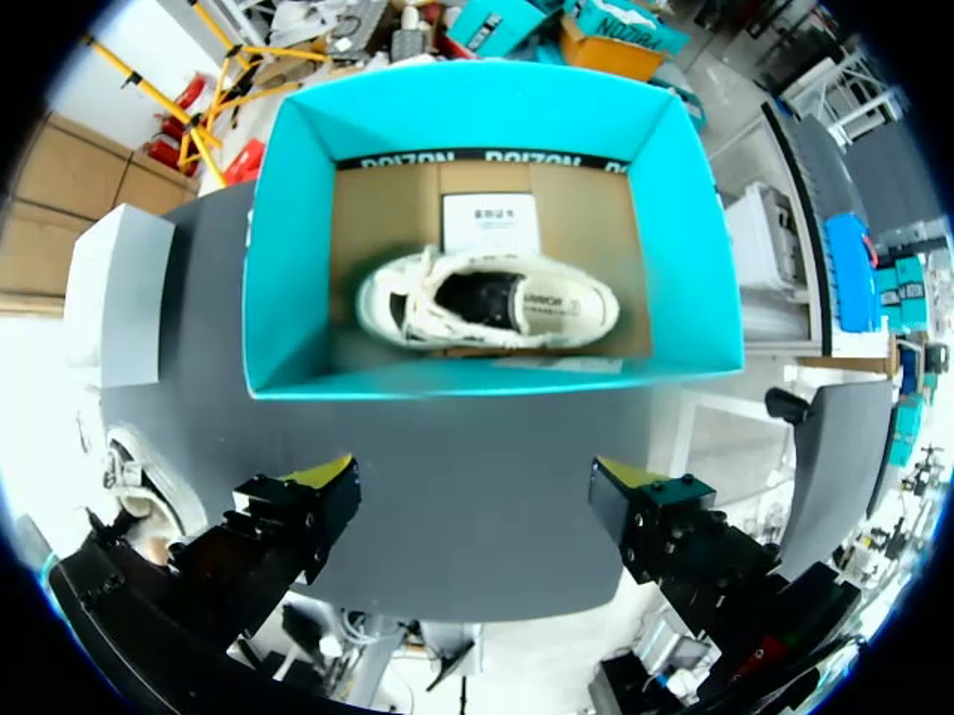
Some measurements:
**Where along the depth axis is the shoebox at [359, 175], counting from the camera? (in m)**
0.335 m or so.

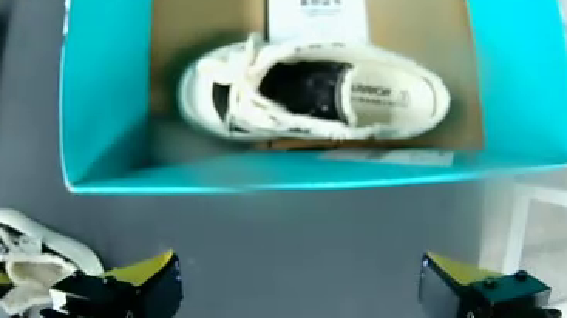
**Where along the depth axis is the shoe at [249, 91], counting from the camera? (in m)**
0.263 m or so.

